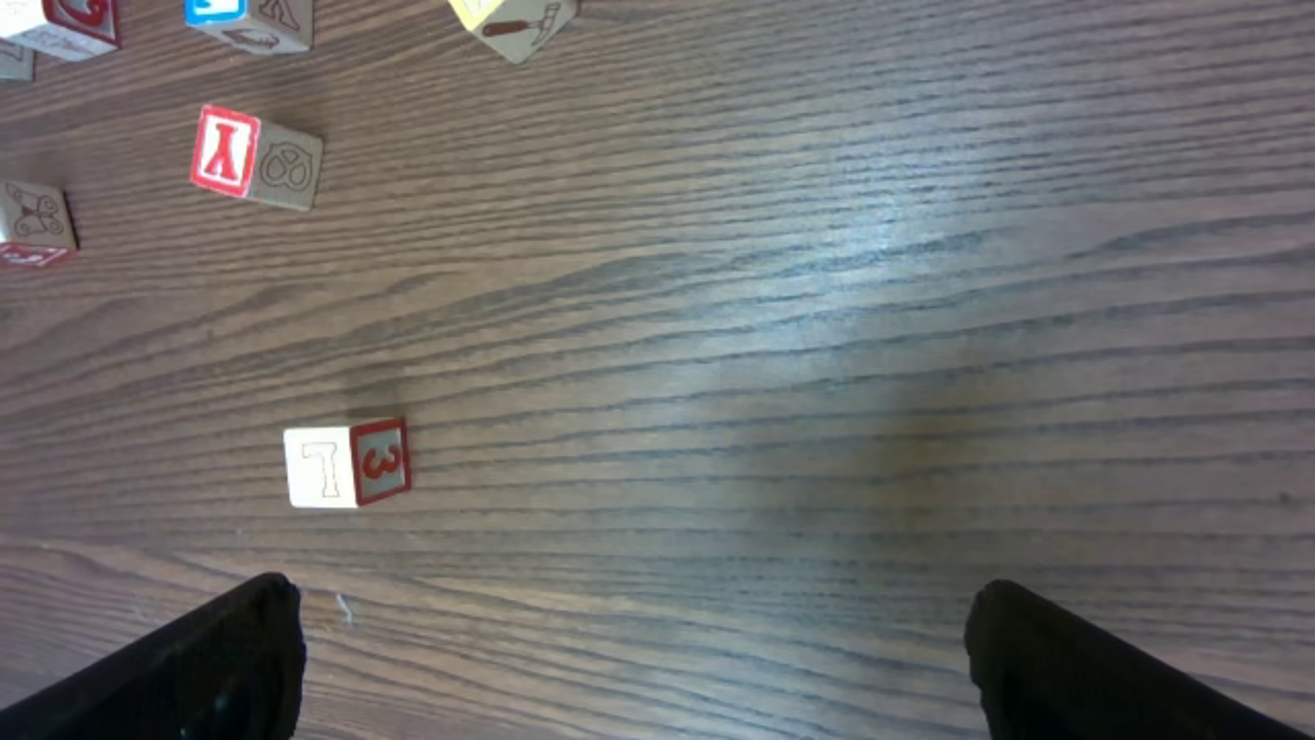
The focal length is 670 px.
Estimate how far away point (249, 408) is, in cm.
29.0
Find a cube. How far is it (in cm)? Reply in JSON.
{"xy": [350, 461], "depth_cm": 23.4}
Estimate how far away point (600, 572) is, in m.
0.239
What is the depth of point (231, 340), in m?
0.291
